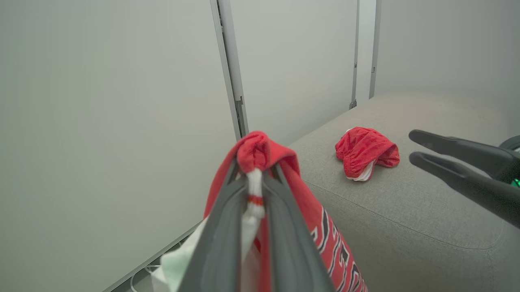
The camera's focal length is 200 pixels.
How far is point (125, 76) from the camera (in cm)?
50.9
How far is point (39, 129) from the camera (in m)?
0.414
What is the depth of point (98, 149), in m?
0.501
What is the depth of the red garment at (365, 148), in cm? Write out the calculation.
True span ≈ 13.1 cm
Opposite edges: (337, 157), (391, 141)
Span in the image = √((391 - 337)² + (157 - 141)²) = 56 px
Depth = focal length × true span / span in the image = 200 × 13.1 / 56 = 46.8 cm
